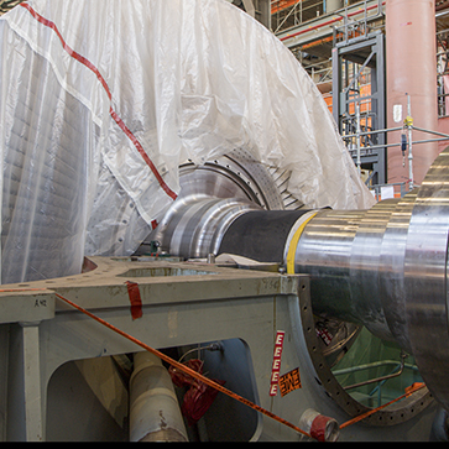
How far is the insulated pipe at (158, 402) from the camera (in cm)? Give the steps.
Edges: (149, 352), (149, 441)
Physical span ~ 23.3 cm
Apparent span = 441 - 352 = 89 px
Focal length ~ 510 px
Depth = focal length * physical span / apparent span = 510 * 23.3 / 89 = 133.5 cm
